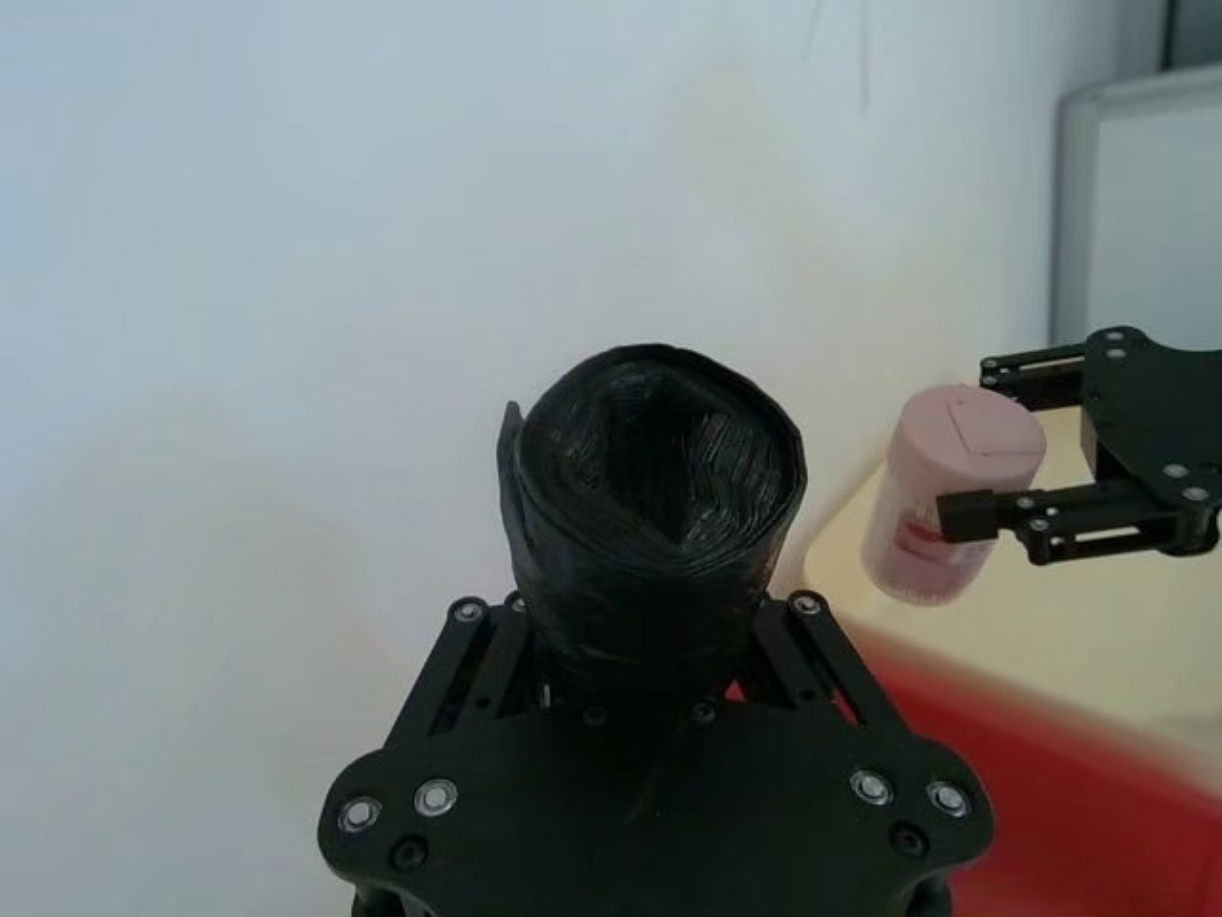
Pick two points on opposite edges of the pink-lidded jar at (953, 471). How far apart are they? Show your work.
Actual span ≈ 8.9 cm
Opposite edges: (892, 595), (993, 392)
Apparent span = √((993 − 892)² + (595 − 392)²) = 227 px
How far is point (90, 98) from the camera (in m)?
0.175
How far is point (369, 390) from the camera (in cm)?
24.3
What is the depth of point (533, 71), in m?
0.273
